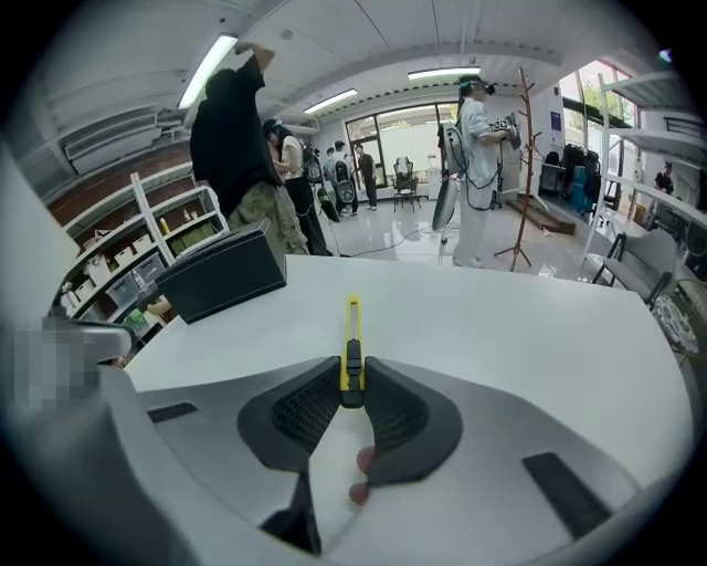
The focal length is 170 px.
Q: Which of the spot at pixel [484, 213] and the spot at pixel [351, 286] is the camera farther from?
(A) the spot at pixel [484, 213]
(B) the spot at pixel [351, 286]
A: A
Q: How far off is the spot at pixel [409, 255] from whoever took this picture?
(A) 182 cm
(B) 86 cm
A: A
Q: how far is the spot at pixel [409, 255] from the spot at pixel [381, 248] in real life
(A) 77 cm
(B) 23 cm
(C) 42 cm
A: C
Q: camera to the spot at pixel [381, 248] distance pls
(A) 211 cm
(B) 109 cm
A: A
Q: How far back from the lens is the spot at pixel [491, 359]?
(A) 5 cm
(B) 10 cm
(C) 3 cm
(D) 1 cm
A: B
Q: What is the distance between the spot at pixel [491, 359] and the spot at pixel [351, 286], measured point to point?
(A) 16 cm
(B) 8 cm
A: A
